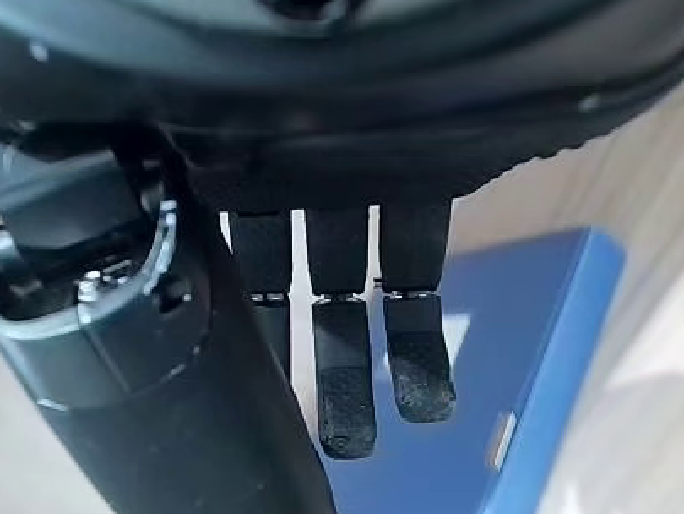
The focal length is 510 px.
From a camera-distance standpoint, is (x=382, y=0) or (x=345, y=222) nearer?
(x=382, y=0)

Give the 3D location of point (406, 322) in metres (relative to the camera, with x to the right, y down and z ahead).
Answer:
(0.018, 0.019, 0.150)

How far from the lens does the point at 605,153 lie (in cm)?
37.2

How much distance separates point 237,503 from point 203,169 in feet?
0.147

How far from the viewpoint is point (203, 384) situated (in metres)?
0.058

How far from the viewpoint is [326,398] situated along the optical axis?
14.2 cm

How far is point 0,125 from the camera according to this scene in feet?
0.173

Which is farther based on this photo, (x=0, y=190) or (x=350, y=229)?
(x=350, y=229)

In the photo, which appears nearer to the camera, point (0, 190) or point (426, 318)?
point (0, 190)

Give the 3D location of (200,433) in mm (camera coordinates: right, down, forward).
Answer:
(-18, 22, 60)

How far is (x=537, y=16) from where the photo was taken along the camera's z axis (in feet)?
0.169

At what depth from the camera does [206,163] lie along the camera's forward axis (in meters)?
0.064

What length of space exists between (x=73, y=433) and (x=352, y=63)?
51 mm

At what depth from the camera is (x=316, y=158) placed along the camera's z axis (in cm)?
6.7

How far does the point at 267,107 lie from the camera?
5.4 cm

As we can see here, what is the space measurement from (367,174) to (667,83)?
0.036 meters
